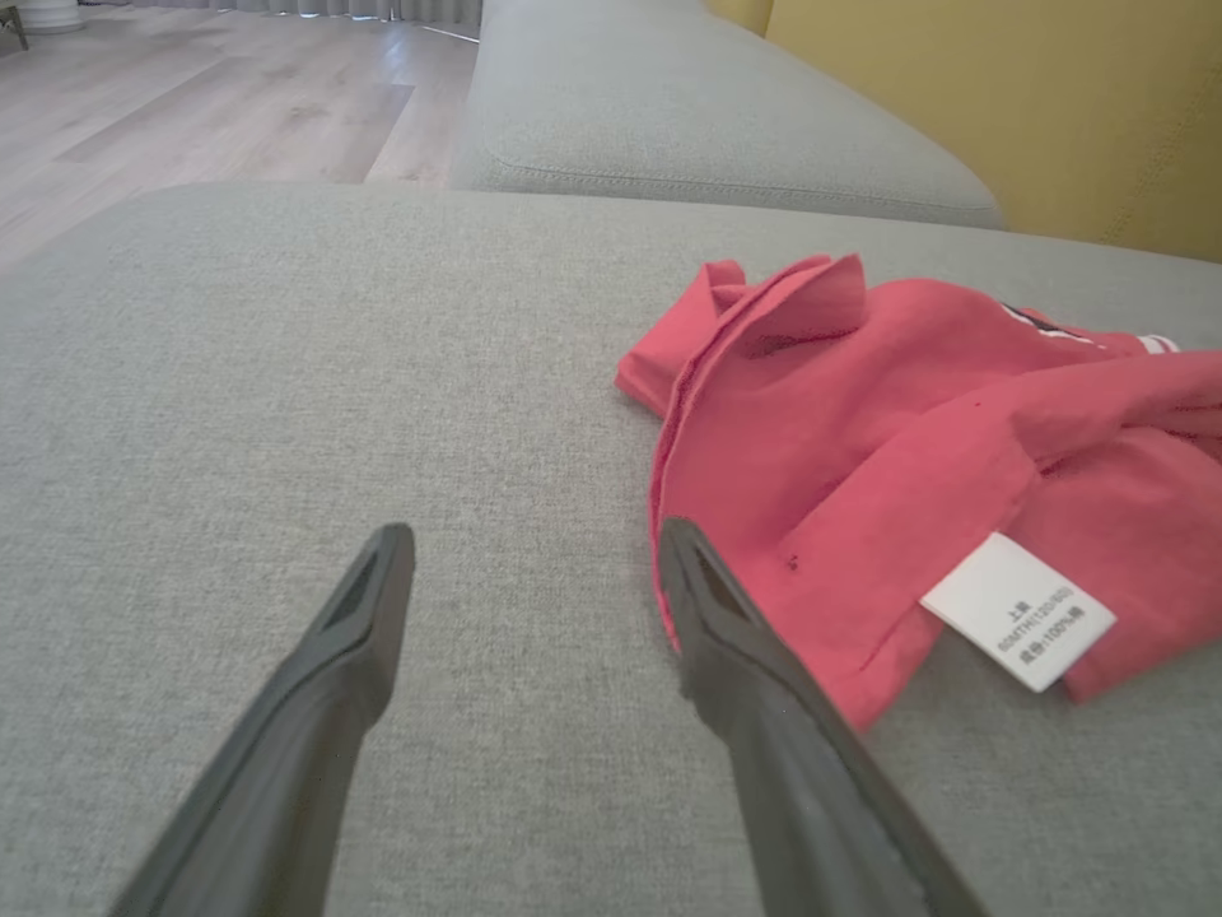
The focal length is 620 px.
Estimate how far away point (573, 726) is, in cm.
15.0
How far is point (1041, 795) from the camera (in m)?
0.14
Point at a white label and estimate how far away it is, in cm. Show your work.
Pixel: (1022, 613)
Edges: (986, 651), (1050, 568)
Span in the image = √((1050 - 986)² + (651 - 568)²) = 105 px
Actual span ≈ 2.5 cm
Distance = focal length · actual span / span in the image = 620 · 2.5 / 105 = 14.8 cm
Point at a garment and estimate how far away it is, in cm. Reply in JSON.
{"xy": [898, 422], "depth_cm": 18.4}
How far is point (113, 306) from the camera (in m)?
0.27
